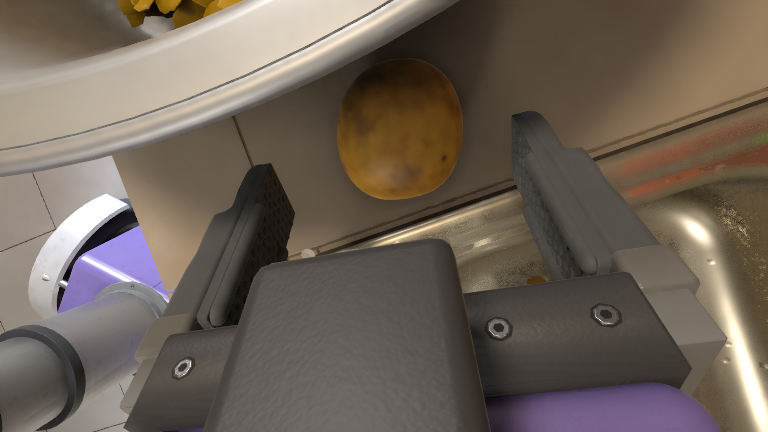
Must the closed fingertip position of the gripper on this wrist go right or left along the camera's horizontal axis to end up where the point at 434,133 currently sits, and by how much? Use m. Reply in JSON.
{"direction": "right", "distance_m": 0.020}

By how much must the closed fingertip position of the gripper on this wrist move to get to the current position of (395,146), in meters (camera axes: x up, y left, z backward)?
(0.013, -0.002, -0.024)

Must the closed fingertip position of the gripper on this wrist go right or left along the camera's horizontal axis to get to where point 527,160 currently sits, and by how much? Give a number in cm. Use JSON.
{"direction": "right", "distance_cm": 4.2}

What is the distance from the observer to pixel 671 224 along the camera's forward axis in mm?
337

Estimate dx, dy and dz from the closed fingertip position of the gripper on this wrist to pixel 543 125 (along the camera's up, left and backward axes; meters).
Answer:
(0.011, -0.051, 0.027)

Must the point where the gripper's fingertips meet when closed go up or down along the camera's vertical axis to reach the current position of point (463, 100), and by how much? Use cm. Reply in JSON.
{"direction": "up", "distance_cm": 4.9}

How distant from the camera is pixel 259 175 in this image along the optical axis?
0.486 ft

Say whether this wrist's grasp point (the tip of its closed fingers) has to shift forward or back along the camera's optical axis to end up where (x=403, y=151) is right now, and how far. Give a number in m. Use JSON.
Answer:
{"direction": "forward", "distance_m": 0.024}

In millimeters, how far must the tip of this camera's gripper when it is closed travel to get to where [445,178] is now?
50

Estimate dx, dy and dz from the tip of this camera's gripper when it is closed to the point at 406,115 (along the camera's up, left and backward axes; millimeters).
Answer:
(27, -7, -21)

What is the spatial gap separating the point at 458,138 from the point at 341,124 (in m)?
0.059

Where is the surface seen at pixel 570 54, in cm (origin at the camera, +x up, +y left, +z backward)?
(9.2, -10.6, -21.7)

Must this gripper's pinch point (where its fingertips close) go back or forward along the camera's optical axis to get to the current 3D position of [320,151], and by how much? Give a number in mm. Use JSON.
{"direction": "forward", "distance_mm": 83}

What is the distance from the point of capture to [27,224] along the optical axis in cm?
121.3

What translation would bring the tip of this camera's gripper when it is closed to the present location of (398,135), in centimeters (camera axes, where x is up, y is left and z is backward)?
(1.8, -0.3, -2.2)

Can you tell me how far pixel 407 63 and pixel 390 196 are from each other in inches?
2.62

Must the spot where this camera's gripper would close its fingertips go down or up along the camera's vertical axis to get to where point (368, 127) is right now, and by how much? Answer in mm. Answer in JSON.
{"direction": "up", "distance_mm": 22}

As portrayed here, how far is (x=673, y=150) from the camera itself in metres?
0.211

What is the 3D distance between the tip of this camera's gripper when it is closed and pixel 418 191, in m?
0.043

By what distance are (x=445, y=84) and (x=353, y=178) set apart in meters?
0.065
